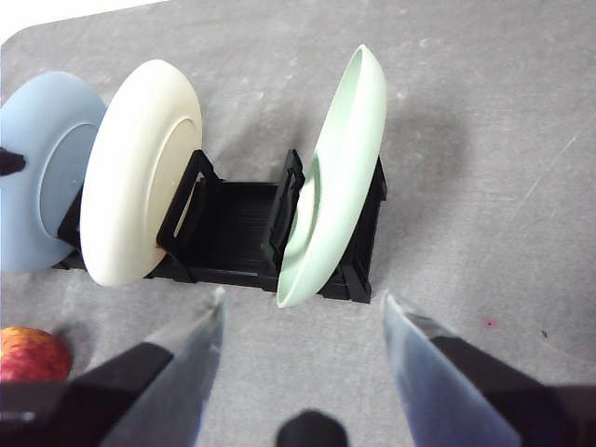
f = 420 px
Is the blue plate at 50,118 left or right of the fingertips from this viewpoint? left
OK, so which way does the apple need to be slid to line up with the gripper, left or right in this view? right
If the apple were slid to the blue plate at 50,118, which way would it move in the image, down or up? up
